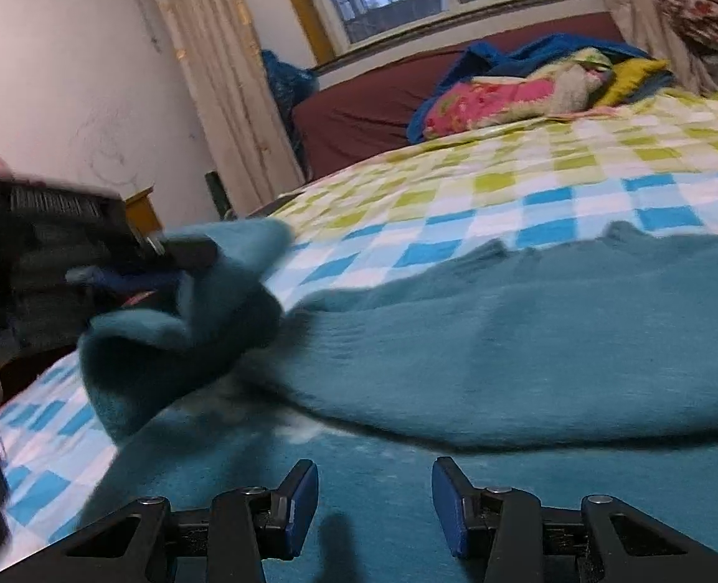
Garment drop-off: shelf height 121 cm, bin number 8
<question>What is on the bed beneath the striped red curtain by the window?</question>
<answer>The curtain is beige, not red.</answer>
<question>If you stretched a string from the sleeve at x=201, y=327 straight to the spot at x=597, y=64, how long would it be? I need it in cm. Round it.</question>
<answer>172 cm</answer>
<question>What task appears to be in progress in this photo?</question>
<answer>A teal garment appears to be being folded on a bed.</answer>
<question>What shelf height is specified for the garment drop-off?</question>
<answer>121 cm</answer>
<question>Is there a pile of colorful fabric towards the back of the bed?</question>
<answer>Yes, there is.</answer>
